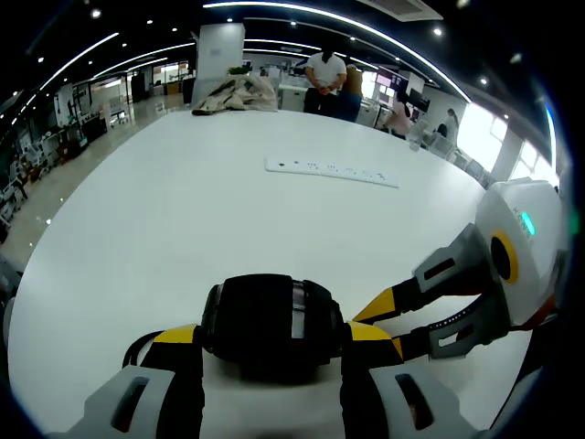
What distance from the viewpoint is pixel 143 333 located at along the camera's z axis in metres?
0.126

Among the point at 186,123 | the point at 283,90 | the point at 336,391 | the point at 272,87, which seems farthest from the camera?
the point at 283,90

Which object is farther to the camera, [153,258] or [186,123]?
[186,123]

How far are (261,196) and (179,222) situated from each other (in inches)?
4.81

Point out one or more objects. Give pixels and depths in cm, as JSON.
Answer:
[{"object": "black tape measure", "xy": [271, 325], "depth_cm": 7.7}]

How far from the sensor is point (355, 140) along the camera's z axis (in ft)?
1.886

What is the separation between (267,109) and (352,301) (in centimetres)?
81.7

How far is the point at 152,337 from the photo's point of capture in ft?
0.411

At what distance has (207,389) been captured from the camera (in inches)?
4.25

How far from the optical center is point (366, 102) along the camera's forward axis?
103.13 inches

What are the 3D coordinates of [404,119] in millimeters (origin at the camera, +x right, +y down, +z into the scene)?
(1857, -1685, 2081)

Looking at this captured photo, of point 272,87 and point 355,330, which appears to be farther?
point 272,87

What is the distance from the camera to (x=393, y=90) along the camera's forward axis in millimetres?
2347

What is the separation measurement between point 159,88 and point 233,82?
18.580ft

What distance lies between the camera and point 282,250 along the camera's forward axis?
8.49 inches

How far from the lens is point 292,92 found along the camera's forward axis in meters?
2.439

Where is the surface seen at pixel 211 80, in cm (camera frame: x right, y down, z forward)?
(-37.2, -82.0, 76.4)

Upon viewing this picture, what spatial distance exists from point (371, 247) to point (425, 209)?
9.24 inches
